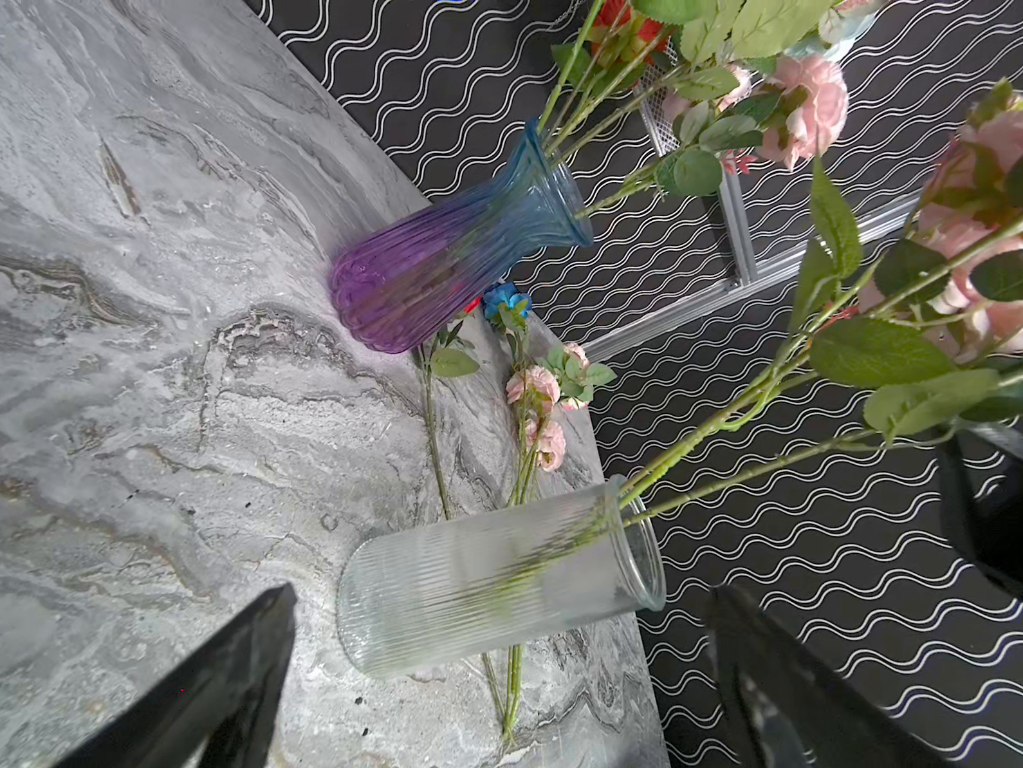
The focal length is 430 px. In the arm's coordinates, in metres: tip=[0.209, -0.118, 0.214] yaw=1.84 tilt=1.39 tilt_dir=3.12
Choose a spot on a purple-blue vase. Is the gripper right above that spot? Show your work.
Purple-blue vase: pixel (451, 255)
Where the gripper would land: (69, 710)
Offset right in the image: about 0.058 m
Offset up in the image: about 0.273 m
Image right, in the arm's axes = (cos(yaw), sin(yaw)) = (cos(1.84), sin(1.84)) = (-0.266, 0.964)
Image up, in the arm's axes = (-sin(yaw), cos(yaw)) = (-0.964, -0.266)
Move = offset right * image right + offset up * image up = 0.058 * (-0.266, 0.964) + 0.273 * (-0.964, -0.266) = (-0.279, -0.017) m
Target = tip + move = (0.209, -0.118) + (-0.279, -0.017) = (-0.070, -0.135) m
Distance to move = sqrt((-0.279)^2 + (-0.017)^2) = 0.280 m
Lined up (within 0.02 m)? 0.280 >= 0.02, so no
